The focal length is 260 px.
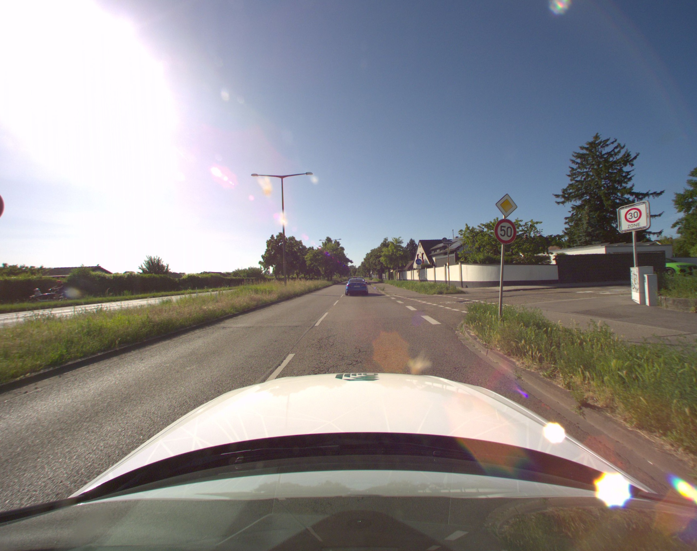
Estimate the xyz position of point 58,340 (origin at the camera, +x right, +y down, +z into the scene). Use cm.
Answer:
(-615, 136, 544)

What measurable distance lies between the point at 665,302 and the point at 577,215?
46587mm

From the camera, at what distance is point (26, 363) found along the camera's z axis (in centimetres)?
422

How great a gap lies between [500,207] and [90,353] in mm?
9177

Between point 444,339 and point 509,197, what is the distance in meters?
3.61

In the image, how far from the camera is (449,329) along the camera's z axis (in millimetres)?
6774

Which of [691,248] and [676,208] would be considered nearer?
[691,248]

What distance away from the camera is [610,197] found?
40760 millimetres

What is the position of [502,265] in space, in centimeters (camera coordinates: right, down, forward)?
(1066, -57, 1867)

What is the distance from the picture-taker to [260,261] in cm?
7432

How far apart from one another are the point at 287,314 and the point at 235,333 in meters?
3.53

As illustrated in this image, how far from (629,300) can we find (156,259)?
52.4 meters

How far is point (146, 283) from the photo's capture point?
34.4 m

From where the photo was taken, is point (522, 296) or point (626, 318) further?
point (522, 296)

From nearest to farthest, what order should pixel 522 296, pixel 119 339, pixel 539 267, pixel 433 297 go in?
pixel 119 339
pixel 522 296
pixel 433 297
pixel 539 267

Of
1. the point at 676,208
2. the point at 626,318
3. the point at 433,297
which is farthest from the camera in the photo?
the point at 676,208

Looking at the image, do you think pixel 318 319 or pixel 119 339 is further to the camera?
pixel 318 319

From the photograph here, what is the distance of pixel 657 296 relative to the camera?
7.78 meters

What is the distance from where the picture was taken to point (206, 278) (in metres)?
47.8

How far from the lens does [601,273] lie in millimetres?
18097

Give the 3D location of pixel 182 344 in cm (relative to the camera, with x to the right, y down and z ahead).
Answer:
(-402, 164, 612)

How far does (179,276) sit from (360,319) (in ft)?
160

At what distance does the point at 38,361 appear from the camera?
440 centimetres
